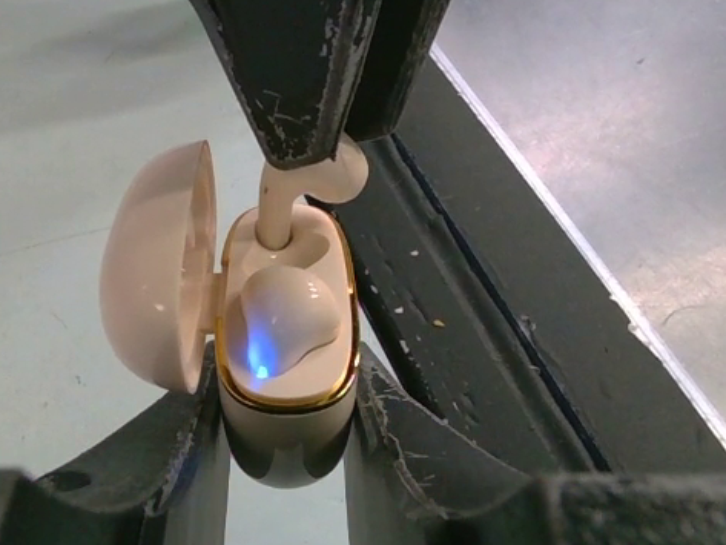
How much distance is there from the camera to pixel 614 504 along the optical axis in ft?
0.112

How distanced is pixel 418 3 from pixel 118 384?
259 mm

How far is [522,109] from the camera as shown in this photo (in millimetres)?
446

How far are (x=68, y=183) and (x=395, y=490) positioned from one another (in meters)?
0.357

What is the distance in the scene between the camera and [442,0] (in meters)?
0.104

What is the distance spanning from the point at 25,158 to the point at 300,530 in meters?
0.269

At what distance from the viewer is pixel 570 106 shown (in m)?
0.452

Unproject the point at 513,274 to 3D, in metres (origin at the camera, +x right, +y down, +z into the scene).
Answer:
(0.080, 0.001, 0.367)

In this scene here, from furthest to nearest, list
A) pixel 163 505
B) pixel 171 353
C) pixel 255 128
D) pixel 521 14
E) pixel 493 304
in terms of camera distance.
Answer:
1. pixel 521 14
2. pixel 493 304
3. pixel 255 128
4. pixel 171 353
5. pixel 163 505

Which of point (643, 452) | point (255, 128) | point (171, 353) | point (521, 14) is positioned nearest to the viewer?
point (171, 353)

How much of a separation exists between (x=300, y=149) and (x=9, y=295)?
285mm

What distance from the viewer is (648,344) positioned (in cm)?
35.3

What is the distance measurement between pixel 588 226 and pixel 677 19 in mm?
236

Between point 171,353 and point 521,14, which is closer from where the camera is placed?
point 171,353

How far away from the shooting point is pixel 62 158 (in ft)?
1.254

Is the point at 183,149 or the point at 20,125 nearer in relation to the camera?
the point at 183,149

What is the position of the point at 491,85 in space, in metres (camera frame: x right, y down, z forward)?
(0.086, -0.127, 0.457)

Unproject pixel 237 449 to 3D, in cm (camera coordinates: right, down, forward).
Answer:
(-2.1, 2.9, 10.6)

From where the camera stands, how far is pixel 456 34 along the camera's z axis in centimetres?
48.5

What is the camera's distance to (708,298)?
0.375m

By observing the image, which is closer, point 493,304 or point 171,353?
point 171,353

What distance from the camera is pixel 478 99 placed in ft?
1.468

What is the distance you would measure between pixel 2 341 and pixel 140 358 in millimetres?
271
